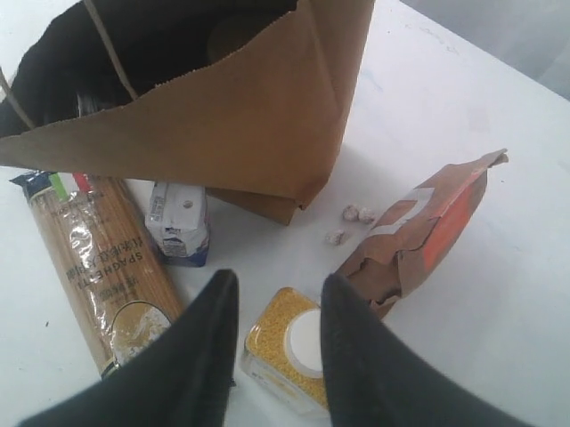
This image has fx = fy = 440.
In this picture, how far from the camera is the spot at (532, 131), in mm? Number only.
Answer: 571
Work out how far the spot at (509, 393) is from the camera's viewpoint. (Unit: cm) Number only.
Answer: 41.3
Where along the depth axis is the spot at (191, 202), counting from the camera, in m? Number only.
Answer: 0.370
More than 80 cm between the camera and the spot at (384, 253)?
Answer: No.
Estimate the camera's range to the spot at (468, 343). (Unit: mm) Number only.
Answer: 433
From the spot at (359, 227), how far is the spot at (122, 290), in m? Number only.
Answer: 0.253
